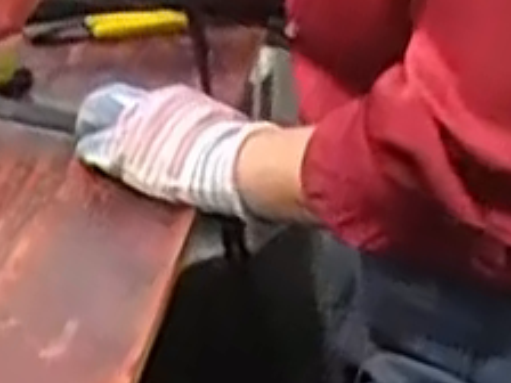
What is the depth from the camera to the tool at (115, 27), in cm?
113.3
